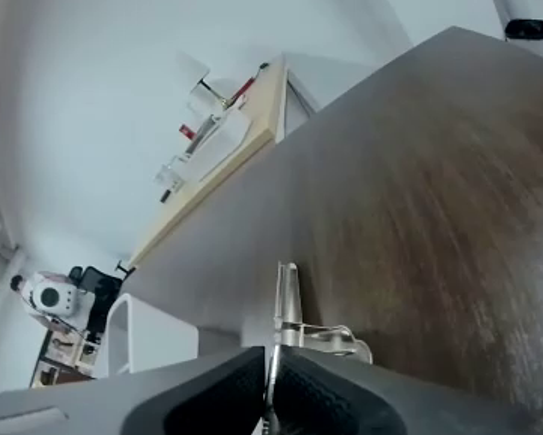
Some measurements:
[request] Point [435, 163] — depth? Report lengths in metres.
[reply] Roughly 0.143 m.
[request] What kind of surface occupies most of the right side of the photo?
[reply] A dark brown surface with a streaked, wood-like appearance occupies most of the right side.
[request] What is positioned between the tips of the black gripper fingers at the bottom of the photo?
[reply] A shiny metal object is positioned between the tips of the black gripper fingers.
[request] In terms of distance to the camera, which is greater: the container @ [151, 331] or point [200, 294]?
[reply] Point [200, 294] is more distant.
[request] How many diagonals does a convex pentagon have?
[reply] A convex pentagon has five diagonals.
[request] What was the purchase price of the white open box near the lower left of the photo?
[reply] The purchase price of the white open box cannot be determined from the photo.
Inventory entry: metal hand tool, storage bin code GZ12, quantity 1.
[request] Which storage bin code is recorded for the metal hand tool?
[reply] The recorded storage bin code is GZ12.
